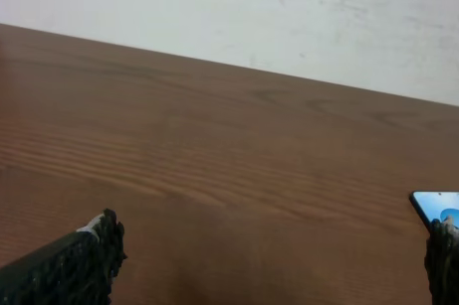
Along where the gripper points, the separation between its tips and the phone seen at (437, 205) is 0.212 meters.
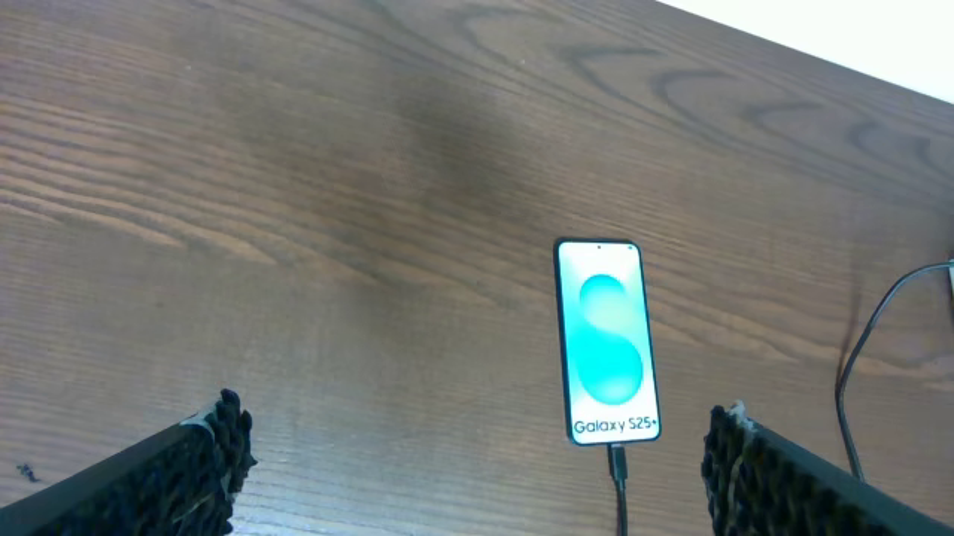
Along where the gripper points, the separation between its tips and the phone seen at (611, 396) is 0.217 meters.
